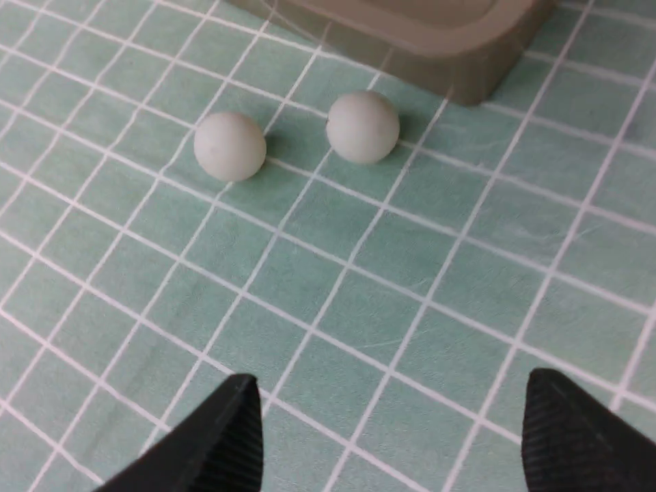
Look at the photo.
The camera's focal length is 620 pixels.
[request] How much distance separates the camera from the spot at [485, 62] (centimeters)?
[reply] around 29.7 cm
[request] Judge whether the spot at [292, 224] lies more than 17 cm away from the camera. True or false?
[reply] true
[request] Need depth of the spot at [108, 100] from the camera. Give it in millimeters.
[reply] around 460 mm
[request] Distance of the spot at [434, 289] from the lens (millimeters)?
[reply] around 323 mm
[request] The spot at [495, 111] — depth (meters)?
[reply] around 0.359 m
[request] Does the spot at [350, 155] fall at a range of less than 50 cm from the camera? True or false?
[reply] true
